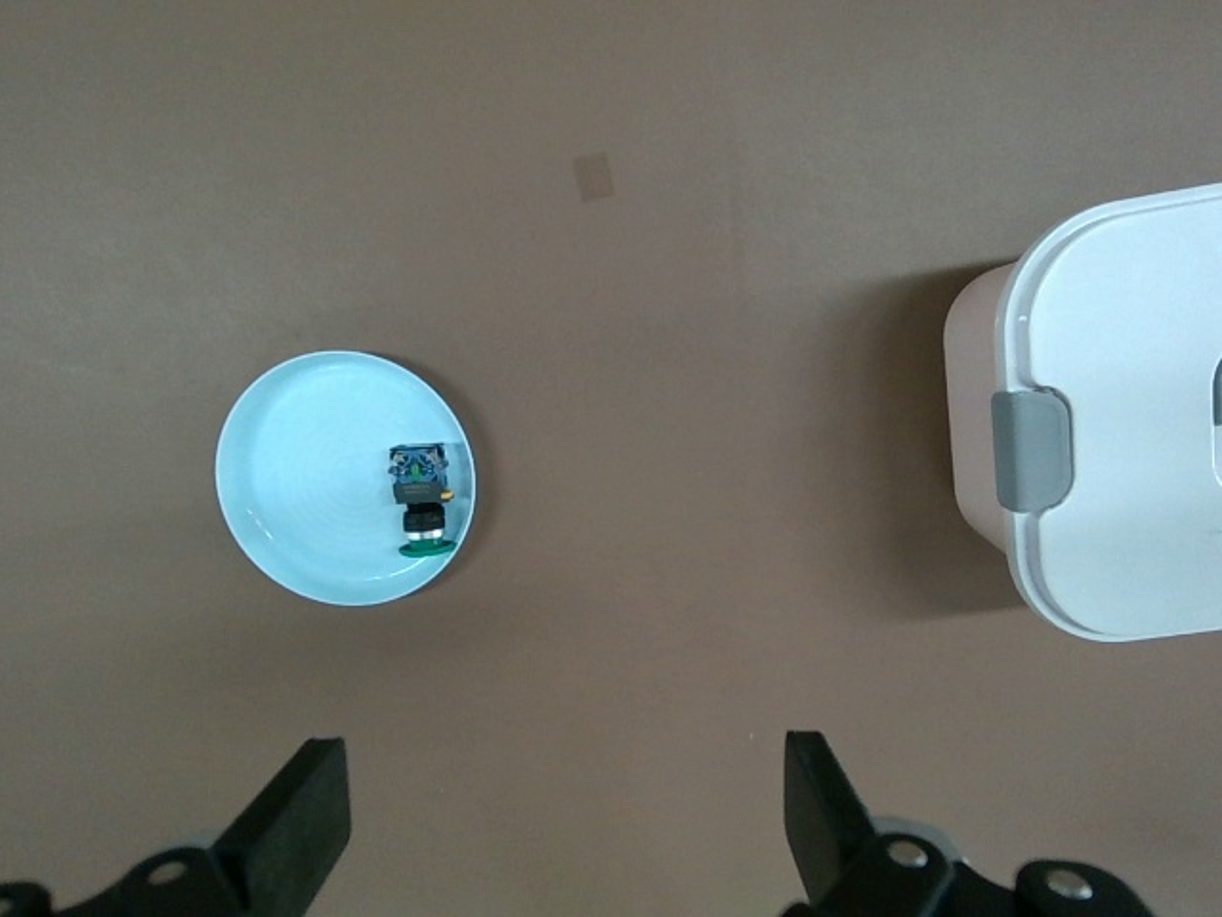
Question: In this image, is the plate at pixel (312,511) narrower than 400 mm? Return a boolean.
Answer: true

Question: Give me the range from the camera to the plate at pixel (312,511). Give it in millimetres.
Answer: 543 mm

